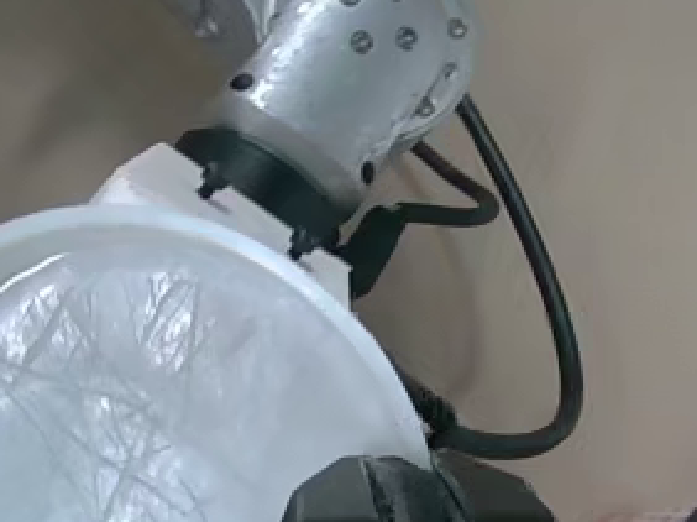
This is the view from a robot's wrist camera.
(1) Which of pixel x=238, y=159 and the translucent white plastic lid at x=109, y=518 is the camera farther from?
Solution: pixel x=238, y=159
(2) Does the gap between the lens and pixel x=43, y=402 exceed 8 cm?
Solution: yes
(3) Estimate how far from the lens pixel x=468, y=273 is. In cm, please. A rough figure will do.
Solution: 33 cm
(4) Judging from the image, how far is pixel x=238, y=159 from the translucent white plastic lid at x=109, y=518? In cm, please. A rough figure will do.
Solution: 14 cm
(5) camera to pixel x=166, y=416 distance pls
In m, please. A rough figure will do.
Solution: 0.11 m
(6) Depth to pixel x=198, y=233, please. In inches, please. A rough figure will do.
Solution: 4 in
